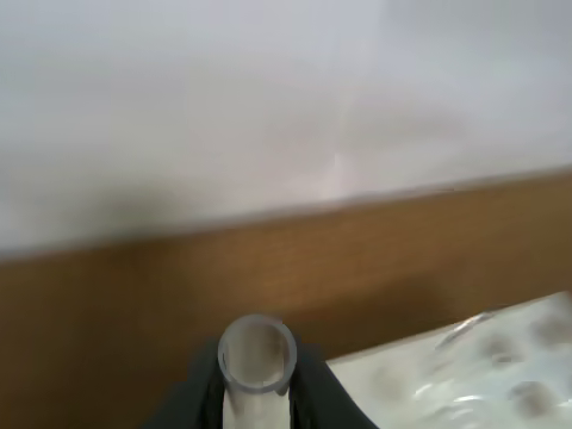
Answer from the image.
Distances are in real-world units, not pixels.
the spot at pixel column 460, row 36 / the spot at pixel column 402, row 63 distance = 3.8 centimeters
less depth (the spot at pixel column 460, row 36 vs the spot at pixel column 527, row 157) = the spot at pixel column 460, row 36
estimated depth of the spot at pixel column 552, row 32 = 26.8 centimeters
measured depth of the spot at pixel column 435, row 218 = 34.6 centimeters
